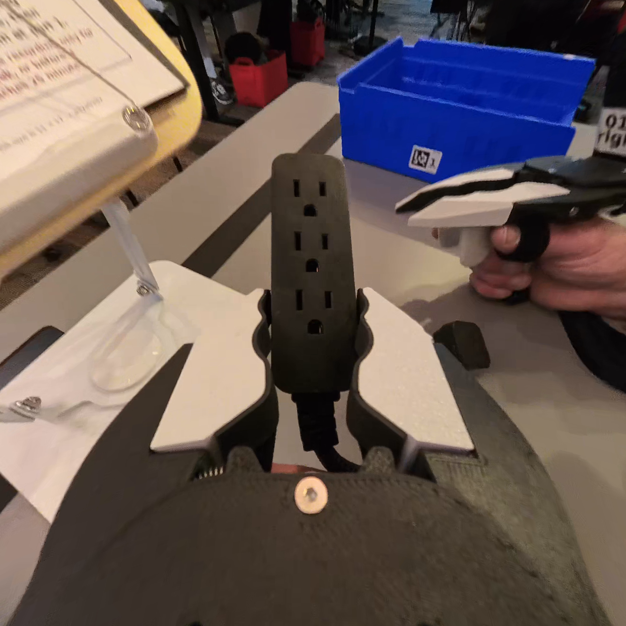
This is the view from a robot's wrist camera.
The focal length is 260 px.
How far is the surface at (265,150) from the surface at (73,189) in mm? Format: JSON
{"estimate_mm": 400}
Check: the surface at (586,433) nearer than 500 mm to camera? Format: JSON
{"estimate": true}
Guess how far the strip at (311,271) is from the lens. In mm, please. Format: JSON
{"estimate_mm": 125}
